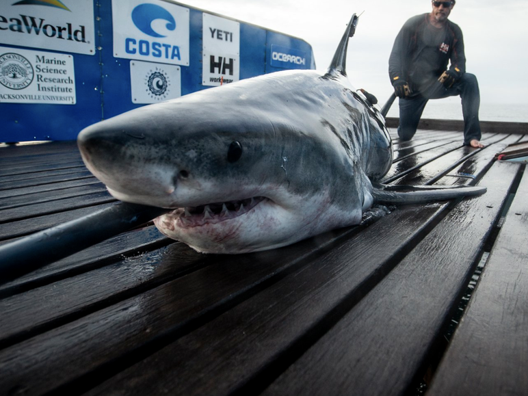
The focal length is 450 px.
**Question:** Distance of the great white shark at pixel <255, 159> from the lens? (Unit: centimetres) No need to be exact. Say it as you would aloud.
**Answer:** two hundred three centimetres

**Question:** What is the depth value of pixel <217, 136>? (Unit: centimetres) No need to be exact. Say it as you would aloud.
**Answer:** one hundred ninety-one centimetres

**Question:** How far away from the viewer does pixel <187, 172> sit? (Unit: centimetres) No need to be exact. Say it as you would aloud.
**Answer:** one hundred eighty-three centimetres

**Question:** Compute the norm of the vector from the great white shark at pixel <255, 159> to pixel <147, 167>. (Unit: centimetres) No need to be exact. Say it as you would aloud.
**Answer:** forty-eight centimetres

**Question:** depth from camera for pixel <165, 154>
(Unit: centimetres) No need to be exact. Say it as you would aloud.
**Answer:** one hundred seventy-nine centimetres

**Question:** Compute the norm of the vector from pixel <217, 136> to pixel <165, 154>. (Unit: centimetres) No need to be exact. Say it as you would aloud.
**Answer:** twenty-four centimetres

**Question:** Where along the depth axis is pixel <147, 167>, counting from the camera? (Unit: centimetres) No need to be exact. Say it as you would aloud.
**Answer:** one hundred seventy-five centimetres

